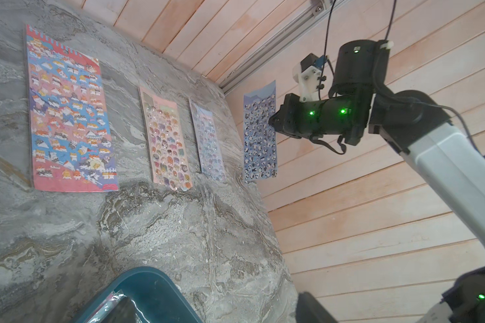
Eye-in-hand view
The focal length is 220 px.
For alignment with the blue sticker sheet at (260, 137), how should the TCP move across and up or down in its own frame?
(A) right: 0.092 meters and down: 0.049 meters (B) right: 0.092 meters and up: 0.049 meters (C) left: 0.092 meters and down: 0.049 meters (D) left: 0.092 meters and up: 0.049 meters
A
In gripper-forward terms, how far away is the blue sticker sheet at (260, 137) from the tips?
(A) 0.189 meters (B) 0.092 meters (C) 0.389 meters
C
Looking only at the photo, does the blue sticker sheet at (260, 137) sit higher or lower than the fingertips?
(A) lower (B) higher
B
